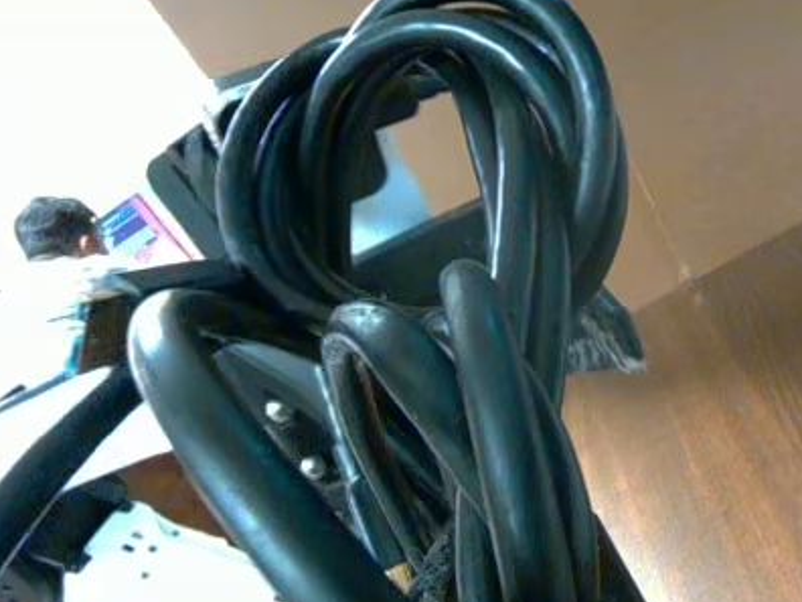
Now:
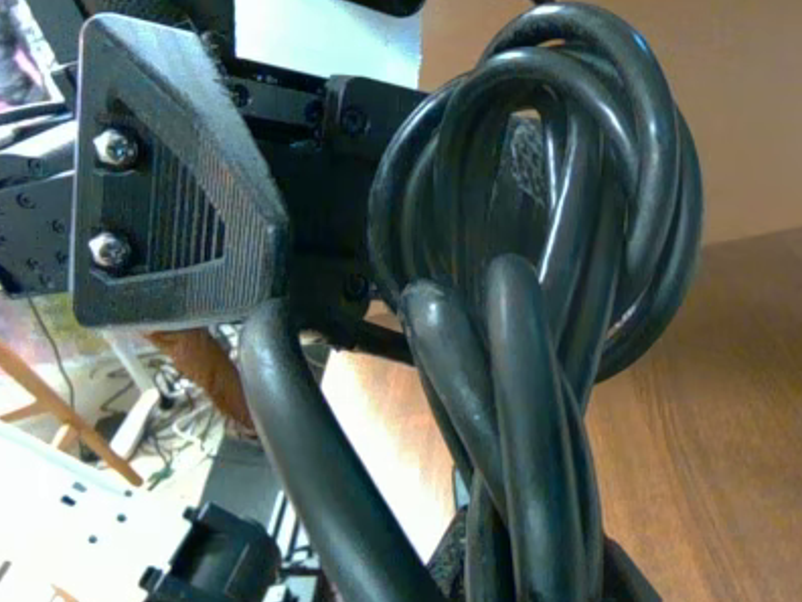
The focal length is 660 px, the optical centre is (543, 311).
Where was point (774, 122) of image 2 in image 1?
out of view
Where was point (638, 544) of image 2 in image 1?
[792, 535]
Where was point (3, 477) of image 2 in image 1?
[229, 592]
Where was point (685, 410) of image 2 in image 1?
out of view
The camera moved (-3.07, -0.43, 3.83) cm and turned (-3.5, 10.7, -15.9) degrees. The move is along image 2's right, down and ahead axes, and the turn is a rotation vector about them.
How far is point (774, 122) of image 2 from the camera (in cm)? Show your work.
Match in image 1: out of view, so can't triangulate
Depth by eye ≈ 89.6 cm
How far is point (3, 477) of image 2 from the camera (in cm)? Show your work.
Match in image 1: (229, 592)
Lens distortion: too large to triangulate
Depth by eye ≈ 36.9 cm
